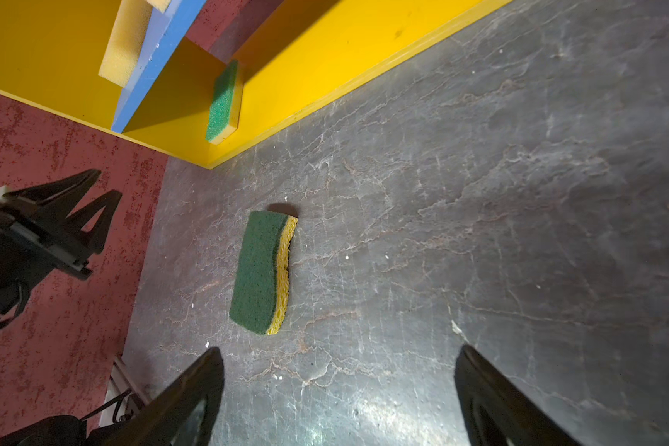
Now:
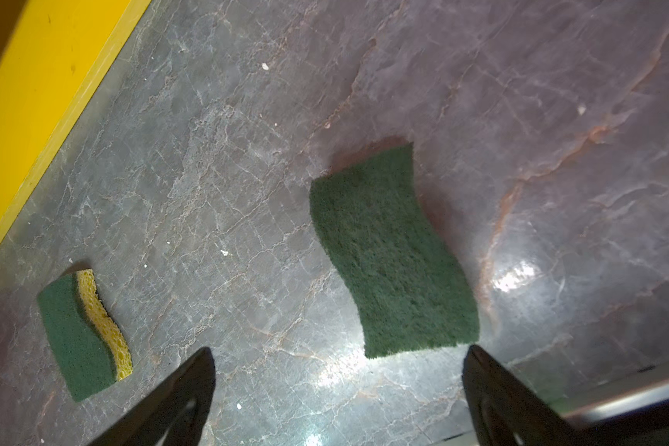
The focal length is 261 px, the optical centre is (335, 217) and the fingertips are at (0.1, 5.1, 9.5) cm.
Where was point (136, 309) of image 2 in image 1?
[313, 286]
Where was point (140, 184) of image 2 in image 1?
[392, 178]
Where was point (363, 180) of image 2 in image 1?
out of view
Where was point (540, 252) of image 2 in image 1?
out of view
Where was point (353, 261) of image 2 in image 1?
out of view
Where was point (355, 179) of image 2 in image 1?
out of view
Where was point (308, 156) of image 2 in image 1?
out of view
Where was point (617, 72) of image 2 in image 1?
out of view
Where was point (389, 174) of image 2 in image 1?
out of view
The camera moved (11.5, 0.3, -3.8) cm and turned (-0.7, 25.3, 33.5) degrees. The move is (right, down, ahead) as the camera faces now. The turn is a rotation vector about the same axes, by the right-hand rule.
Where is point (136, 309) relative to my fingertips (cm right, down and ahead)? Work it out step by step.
In image 1: (313, 286)
Lens distortion: small
With the camera's turn undone = (313, 286) rotated by (0.7, -25.3, -33.5) degrees = (241, 326)
Shift in x = 241 - 136 = 105 px
Pixels from centre = 241 - 335 = -94 px
Depth = (focal length * move right - pixels from centre * move ahead) / shift = (261 * 11.5 - (-94) * (-3.8)) / 105 = (3001.5 - 357.2) / 105 = 2644.3 / 105 = 25.2 cm
Right of the camera ≈ -19.3 cm
Down from the camera ≈ 8.4 cm
Offset = (right, down, depth) - fingertips = (-19.3, 8.4, 25.2) - (0.1, 5.1, 9.5) = (-19.4, 3.3, 15.7) cm
Is that point where the fingertips would close? no
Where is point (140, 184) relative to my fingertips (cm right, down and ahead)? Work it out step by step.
In image 1: (392, 178)
Lens distortion: small
With the camera's turn undone = (392, 178) rotated by (0.7, -25.3, -33.5) degrees = (248, 182)
Shift in x = 248 - 140 = 108 px
Pixels from centre = 248 - 335 = -87 px
Depth = (focal length * move right - pixels from centre * move ahead) / shift = (261 * 11.5 - (-87) * (-3.8)) / 108 = (3001.5 - 330.6) / 108 = 2670.9 / 108 = 24.7 cm
Right of the camera ≈ -18.5 cm
Down from the camera ≈ -2.8 cm
Offset = (right, down, depth) - fingertips = (-18.5, -2.8, 24.7) - (0.1, 5.1, 9.5) = (-18.6, -7.9, 15.2) cm
Is that point where the fingertips would close? no
